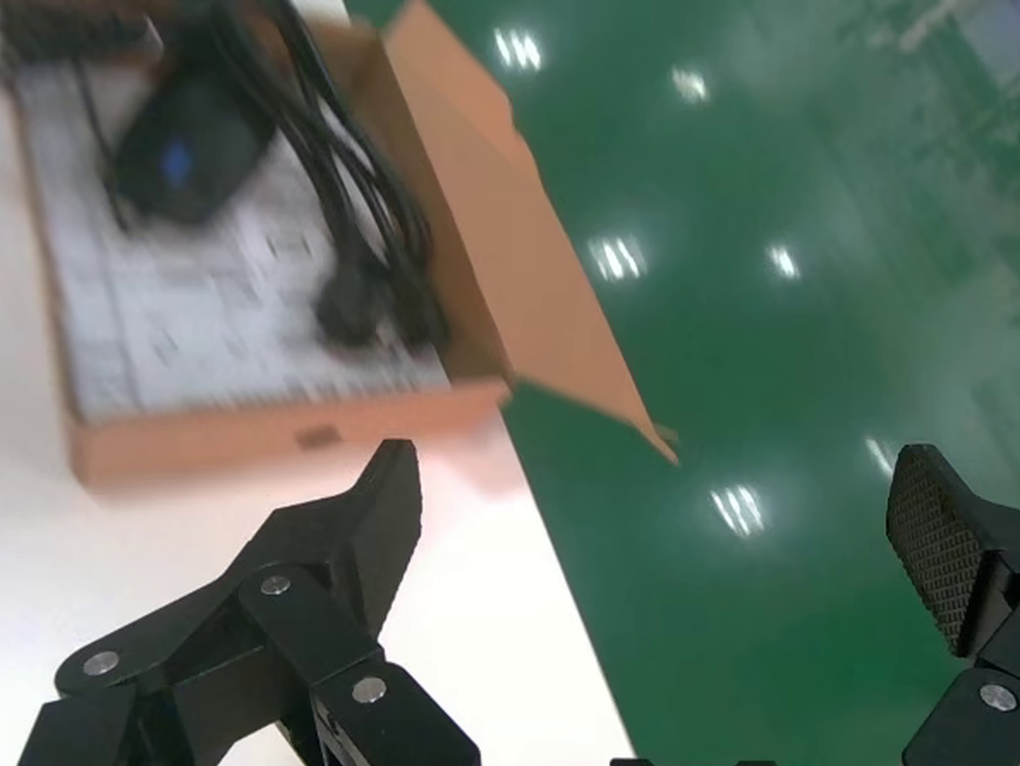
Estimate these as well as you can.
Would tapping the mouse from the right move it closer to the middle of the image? No
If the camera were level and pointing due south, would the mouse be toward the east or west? East
